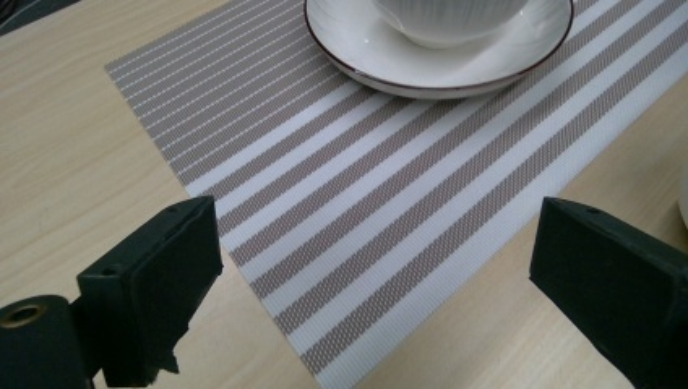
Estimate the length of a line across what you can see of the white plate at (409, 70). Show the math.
Physical size ≈ 14.6 cm
Edge pixels: (323, 49), (555, 49)
Size in pixels = 555 - 323 = 232 px
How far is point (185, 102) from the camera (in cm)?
25.6
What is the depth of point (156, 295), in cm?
6.7
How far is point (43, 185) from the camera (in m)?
0.230
